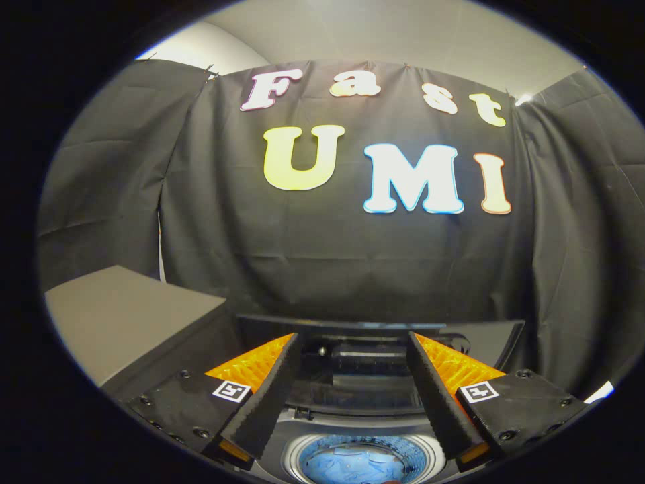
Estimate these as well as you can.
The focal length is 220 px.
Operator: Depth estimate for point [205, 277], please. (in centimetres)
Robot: 84.5 centimetres
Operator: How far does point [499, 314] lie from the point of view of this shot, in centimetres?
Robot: 66.1 centimetres
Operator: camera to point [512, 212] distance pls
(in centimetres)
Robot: 64.4 centimetres
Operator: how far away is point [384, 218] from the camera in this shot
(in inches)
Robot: 28.6 inches
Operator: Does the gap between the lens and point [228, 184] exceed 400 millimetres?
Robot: yep
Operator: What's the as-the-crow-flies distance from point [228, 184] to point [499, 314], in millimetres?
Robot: 1302 millimetres
